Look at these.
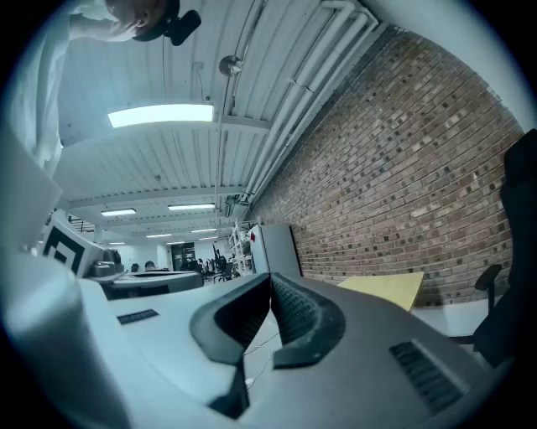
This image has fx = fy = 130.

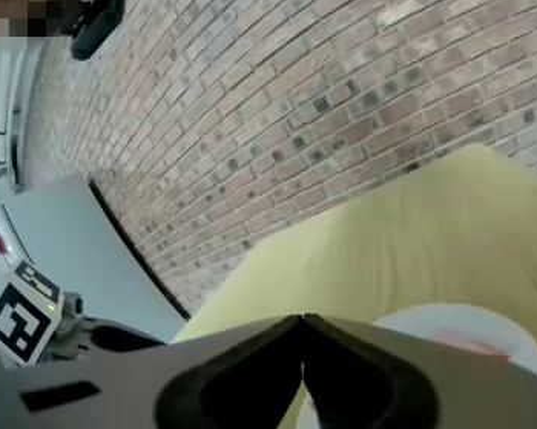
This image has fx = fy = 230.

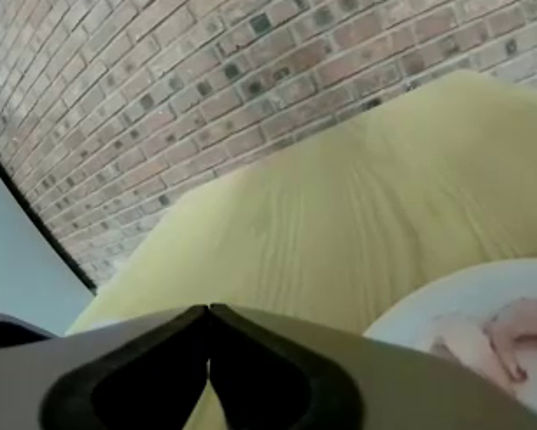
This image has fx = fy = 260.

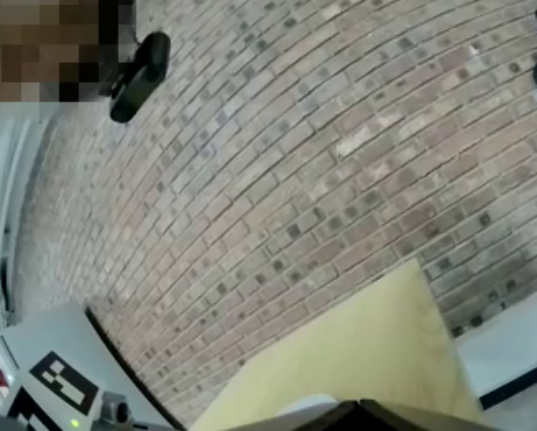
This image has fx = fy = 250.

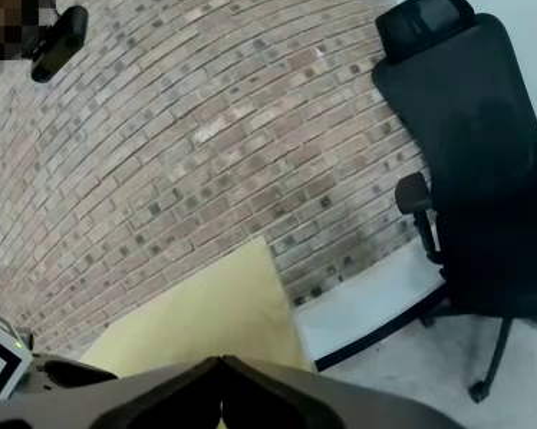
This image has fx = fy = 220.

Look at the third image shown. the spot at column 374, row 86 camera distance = 57 centimetres
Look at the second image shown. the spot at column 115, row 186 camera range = 122 centimetres
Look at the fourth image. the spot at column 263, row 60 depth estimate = 84 centimetres
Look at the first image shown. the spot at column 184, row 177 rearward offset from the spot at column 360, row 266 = 140 centimetres
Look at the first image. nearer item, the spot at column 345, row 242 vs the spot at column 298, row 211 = The spot at column 345, row 242
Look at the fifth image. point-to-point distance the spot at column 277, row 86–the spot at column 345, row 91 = 24 centimetres
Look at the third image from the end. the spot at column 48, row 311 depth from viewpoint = 99 centimetres
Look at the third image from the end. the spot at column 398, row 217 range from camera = 21 centimetres
